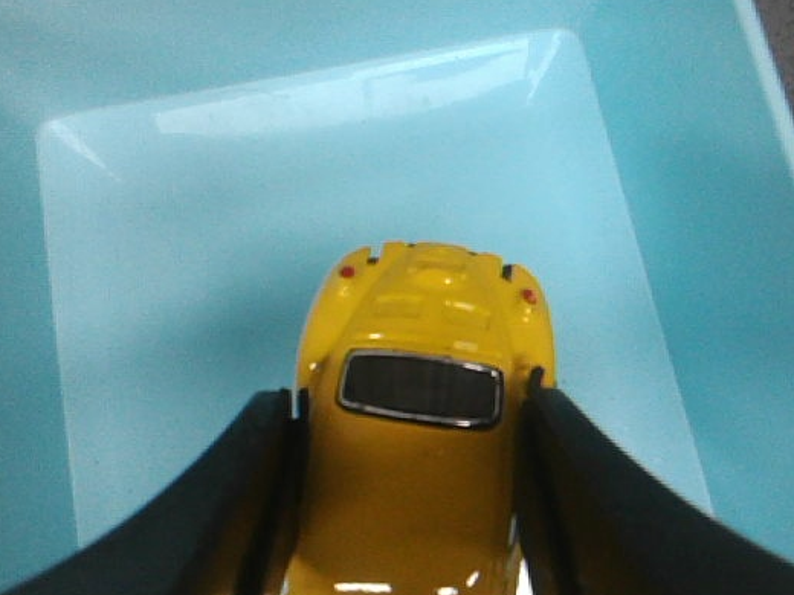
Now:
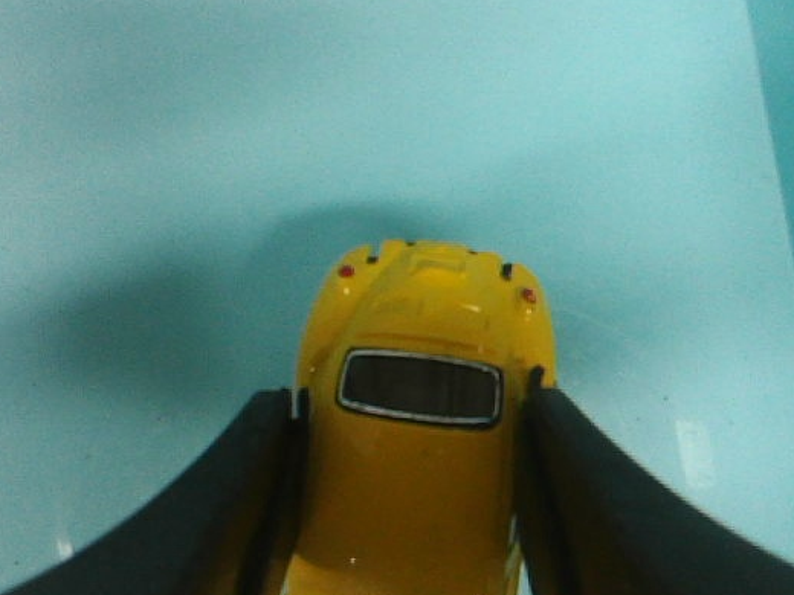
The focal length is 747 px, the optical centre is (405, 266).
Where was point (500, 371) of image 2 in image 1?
moved
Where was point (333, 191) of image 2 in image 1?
[336, 254]
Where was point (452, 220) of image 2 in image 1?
hidden
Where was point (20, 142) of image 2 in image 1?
[140, 229]
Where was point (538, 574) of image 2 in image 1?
on the gripper
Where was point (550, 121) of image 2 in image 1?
[482, 205]
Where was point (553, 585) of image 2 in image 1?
on the gripper
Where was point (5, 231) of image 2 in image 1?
[129, 284]
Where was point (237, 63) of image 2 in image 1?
[275, 175]
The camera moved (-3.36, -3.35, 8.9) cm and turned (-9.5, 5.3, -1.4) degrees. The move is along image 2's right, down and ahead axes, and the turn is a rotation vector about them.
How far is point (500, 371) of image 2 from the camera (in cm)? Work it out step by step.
Match in image 1: it moved, so can't triangulate
Depth by eye ≈ 11.6 cm
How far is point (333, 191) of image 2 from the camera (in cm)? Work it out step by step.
Match in image 1: (336, 254)
Lens distortion: small
Corrected for the turn = (336, 254) rotated by (9.5, -5.3, 1.4) degrees = (265, 125)
Parallax in x = 265 - 333 = -68 px
Pixels from centre = 265 - 405 = -140 px
Depth = (focal length · move right - pixels from centre · move ahead) / parallax = (747 · (-3.36) - (-140) · 8.9) / (-68) = (-2509.92 - (-1246)) / (-68) = -1263.92 / (-68) = 18.6 cm
